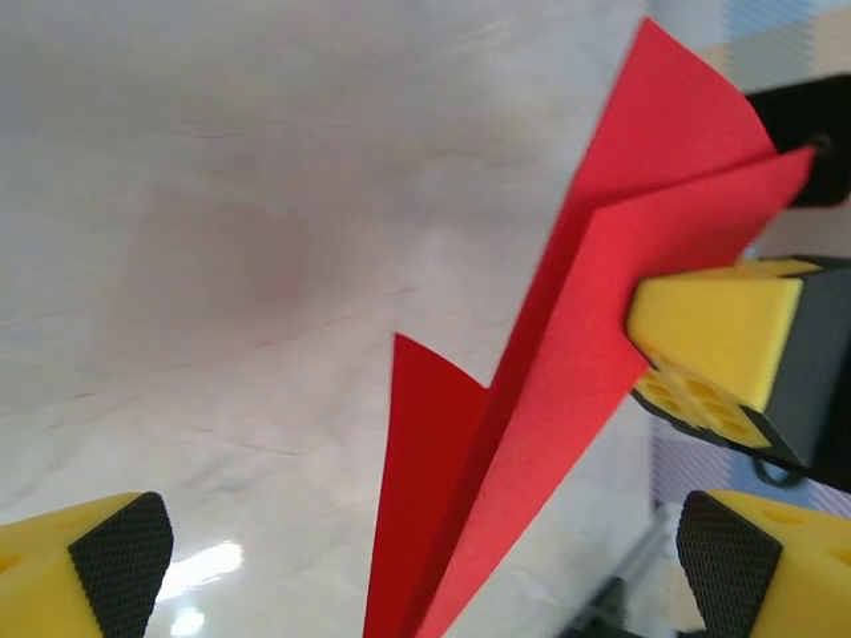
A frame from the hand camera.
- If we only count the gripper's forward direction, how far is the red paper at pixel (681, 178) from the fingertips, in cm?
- 7.5 cm.
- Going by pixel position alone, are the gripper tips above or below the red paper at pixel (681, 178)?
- The gripper tips appear below the red paper at pixel (681, 178) in the image.
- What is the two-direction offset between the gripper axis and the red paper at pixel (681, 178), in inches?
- Go 2.8 in right and 1.8 in up.
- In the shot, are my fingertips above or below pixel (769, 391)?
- The fingertips appear below pixel (769, 391) in the shot.
